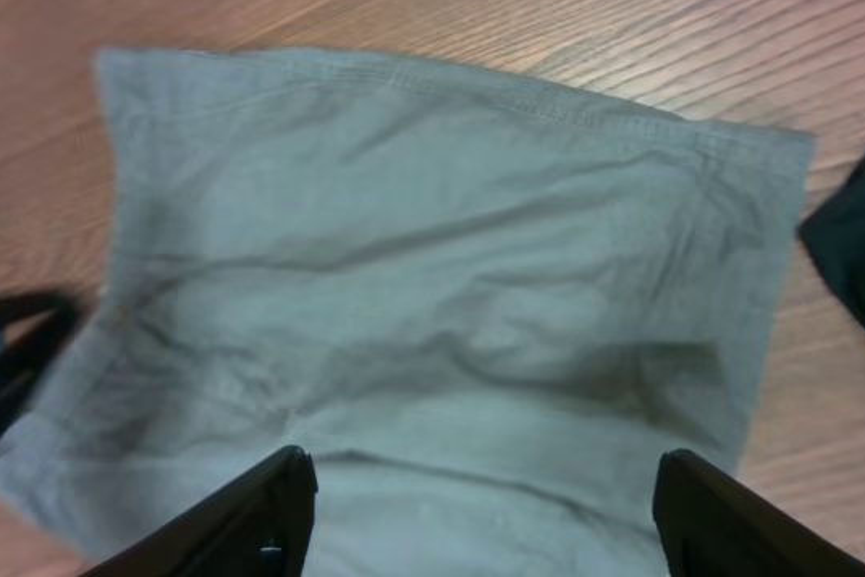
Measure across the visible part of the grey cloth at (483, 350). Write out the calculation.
True size ≈ 51.0 cm
Edge pixels: (110, 279), (756, 403)
Size in pixels = √((756 - 110)² + (403 - 279)²) = 658 px
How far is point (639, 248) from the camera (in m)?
0.34
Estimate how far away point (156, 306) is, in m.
0.44
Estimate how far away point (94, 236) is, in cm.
44.7
